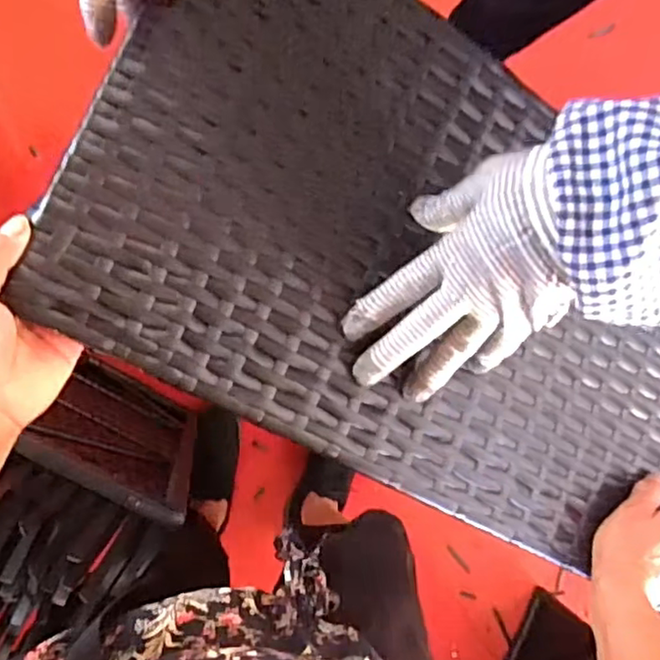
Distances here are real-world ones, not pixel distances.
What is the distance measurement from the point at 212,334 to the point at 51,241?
0.330 ft

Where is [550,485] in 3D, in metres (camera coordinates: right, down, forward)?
(0.168, 0.120, 0.498)

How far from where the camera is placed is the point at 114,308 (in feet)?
1.184

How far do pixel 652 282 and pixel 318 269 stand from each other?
18.7cm

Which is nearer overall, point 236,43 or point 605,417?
point 236,43

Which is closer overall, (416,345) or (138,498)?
(416,345)

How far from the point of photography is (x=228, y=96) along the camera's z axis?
39.4cm

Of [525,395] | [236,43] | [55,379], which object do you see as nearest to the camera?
[55,379]

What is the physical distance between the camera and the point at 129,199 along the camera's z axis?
1.205ft

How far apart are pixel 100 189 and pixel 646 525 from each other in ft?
1.472

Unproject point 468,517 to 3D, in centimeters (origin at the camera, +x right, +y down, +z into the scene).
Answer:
(9.9, 13.5, 46.2)

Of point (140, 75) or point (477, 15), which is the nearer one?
point (140, 75)

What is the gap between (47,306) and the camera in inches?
13.63

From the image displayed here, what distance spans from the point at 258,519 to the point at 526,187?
3.103 feet

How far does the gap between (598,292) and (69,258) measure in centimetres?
27.7

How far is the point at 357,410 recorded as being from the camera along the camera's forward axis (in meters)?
0.427

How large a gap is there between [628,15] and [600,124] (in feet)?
3.917

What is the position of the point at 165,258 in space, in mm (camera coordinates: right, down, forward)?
(-95, -40, 374)

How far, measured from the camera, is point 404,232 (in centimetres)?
44.1

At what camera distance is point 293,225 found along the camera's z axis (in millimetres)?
410

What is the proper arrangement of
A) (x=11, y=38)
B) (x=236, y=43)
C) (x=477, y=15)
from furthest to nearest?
(x=11, y=38)
(x=477, y=15)
(x=236, y=43)

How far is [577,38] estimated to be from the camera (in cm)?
131.9

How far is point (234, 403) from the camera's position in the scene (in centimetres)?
39.0
